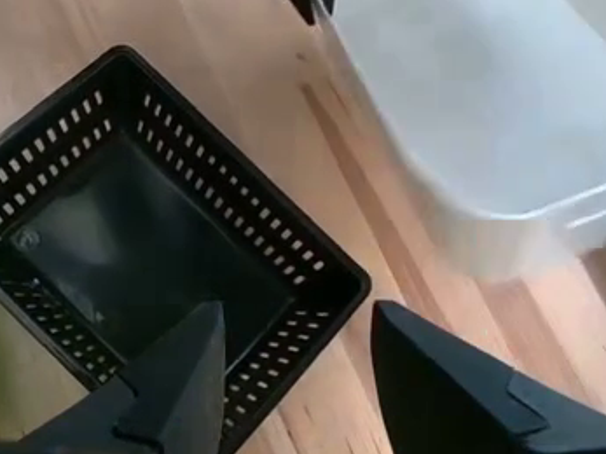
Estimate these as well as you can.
Q: What lateral correction lines the TCP up with the black basket at (145,254) in mm?
A: left by 63
Q: How far is it, along the gripper's heading, from the fingertips to the black basket at (145,254) in mm? Number only.
A: 171
